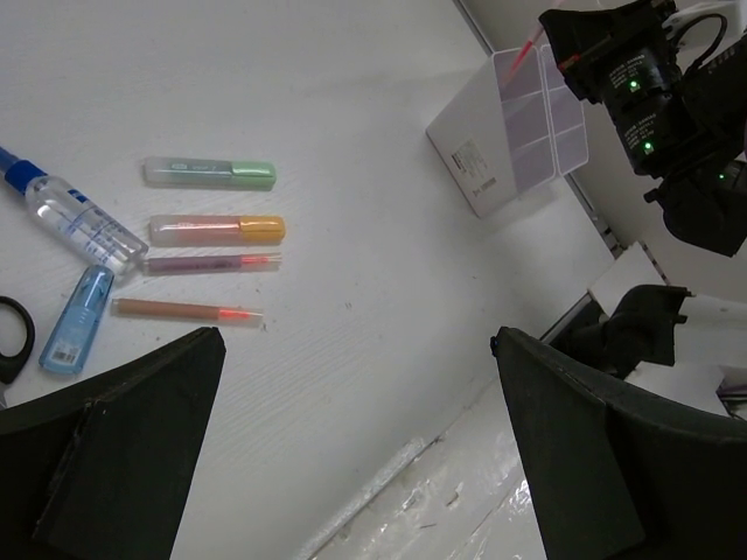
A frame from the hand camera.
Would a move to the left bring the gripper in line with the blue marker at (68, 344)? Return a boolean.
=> True
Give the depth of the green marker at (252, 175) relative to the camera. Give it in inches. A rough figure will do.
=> 17 inches
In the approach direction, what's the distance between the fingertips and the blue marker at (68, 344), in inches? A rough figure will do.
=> 3 inches
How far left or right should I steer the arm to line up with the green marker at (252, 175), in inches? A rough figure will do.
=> Left: 4 inches
